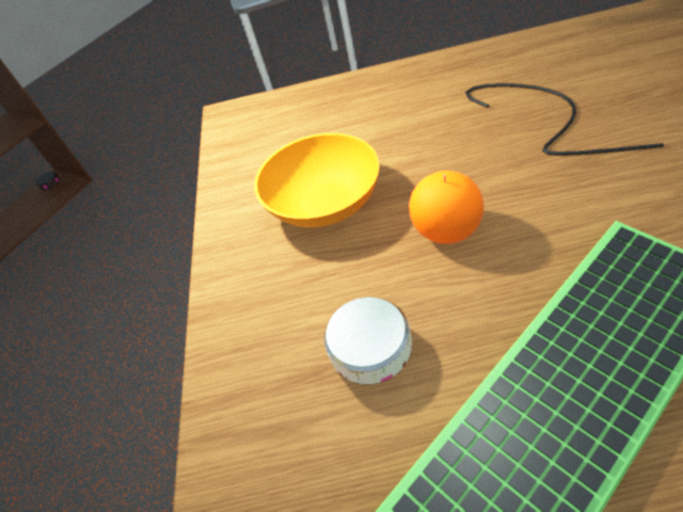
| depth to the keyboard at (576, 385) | 43 centimeters |
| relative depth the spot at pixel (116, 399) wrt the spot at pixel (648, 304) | 96 centimeters |
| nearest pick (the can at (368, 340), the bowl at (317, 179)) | the can |
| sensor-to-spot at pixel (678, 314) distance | 45 centimeters |
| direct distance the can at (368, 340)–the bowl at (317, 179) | 29 centimeters |
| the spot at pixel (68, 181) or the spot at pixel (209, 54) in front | the spot at pixel (68, 181) |
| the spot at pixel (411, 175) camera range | 67 centimeters |
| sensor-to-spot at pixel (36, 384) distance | 151 centimeters |
